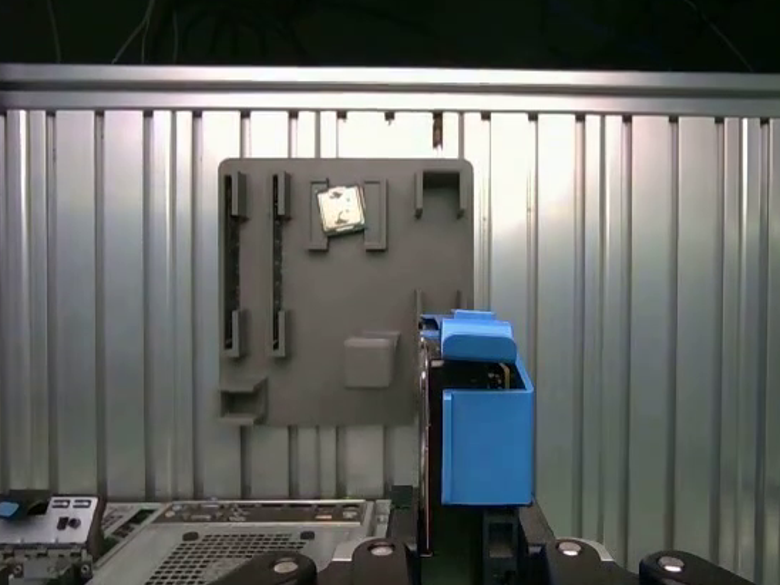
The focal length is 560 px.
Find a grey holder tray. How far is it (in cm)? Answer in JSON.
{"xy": [322, 306], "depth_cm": 46.0}
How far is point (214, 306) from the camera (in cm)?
46.5
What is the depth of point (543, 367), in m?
0.473
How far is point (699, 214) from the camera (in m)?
0.475
